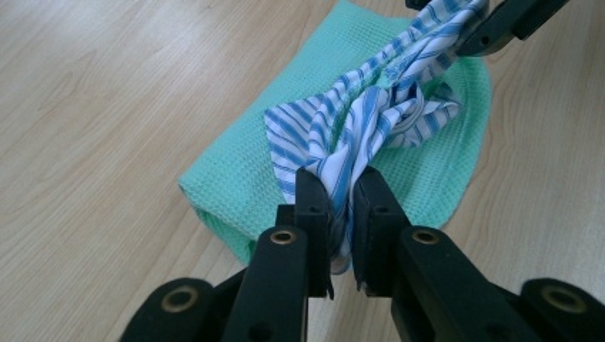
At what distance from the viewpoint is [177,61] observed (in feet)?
0.742

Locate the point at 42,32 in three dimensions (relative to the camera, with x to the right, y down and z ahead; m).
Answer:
(-0.219, -0.117, 0.259)

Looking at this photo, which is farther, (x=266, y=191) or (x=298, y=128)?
(x=266, y=191)

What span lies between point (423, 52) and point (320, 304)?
11.7 cm

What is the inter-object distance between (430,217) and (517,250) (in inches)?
1.65

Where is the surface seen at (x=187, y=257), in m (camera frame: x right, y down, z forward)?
(-0.061, 0.046, 0.164)

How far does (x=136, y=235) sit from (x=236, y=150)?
7.4 centimetres

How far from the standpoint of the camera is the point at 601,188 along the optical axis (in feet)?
0.506

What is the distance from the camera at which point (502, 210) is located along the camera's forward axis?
15.5 centimetres

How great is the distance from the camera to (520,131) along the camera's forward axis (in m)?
0.172

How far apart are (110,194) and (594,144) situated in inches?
10.77

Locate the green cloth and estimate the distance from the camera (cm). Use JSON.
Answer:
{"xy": [243, 185], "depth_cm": 16.1}

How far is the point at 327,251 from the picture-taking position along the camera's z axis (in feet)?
0.248

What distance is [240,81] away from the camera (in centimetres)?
21.1

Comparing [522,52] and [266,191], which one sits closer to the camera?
[266,191]

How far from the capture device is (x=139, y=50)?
0.775ft

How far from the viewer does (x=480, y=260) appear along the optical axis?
147 millimetres

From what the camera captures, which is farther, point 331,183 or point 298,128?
point 298,128

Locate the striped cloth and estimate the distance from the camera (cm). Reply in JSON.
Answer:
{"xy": [371, 113], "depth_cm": 9.6}
